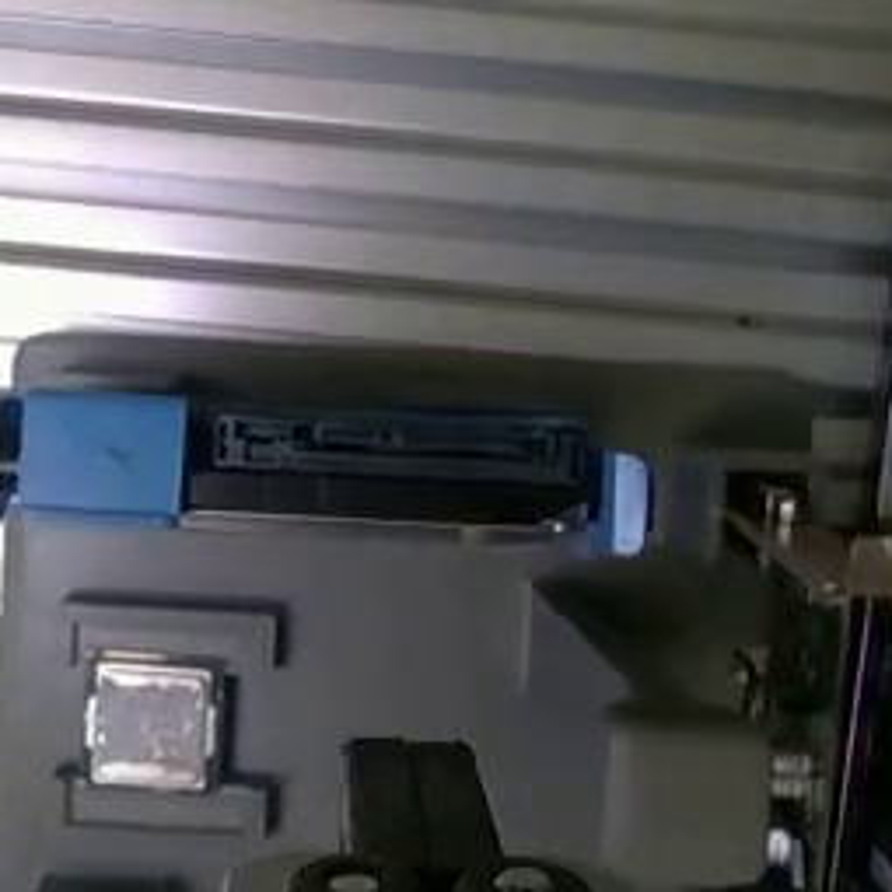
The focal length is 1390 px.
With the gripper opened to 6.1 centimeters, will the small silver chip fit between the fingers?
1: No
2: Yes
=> 2: Yes
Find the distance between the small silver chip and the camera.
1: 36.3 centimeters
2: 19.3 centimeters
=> 1: 36.3 centimeters
